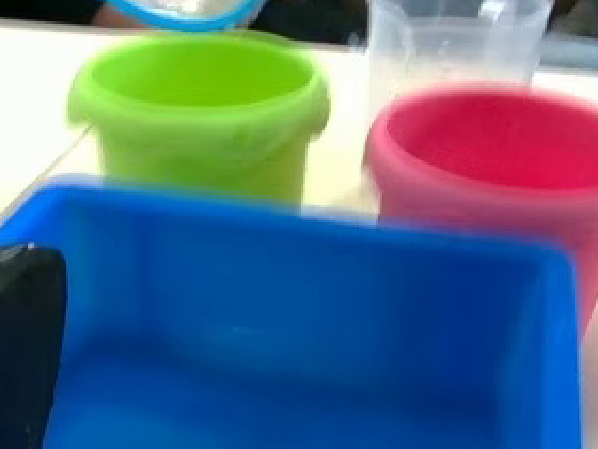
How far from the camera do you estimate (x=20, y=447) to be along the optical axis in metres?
0.078

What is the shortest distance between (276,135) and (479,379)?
0.129 meters

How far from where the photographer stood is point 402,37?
400 mm

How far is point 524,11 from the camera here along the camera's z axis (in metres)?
0.402

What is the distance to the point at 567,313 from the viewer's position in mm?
253

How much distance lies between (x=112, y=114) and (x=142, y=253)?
0.216ft

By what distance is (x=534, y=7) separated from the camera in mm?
399

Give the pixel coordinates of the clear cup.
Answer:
(458, 28)

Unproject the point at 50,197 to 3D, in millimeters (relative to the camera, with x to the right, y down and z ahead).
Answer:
(-89, -9, 303)

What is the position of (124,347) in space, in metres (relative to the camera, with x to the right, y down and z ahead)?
(-0.069, 0.049, 0.330)

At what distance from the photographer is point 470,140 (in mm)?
386

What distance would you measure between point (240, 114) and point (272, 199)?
0.043 metres

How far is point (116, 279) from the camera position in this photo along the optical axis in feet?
1.045

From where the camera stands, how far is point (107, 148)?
1.161ft

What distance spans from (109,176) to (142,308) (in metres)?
0.070
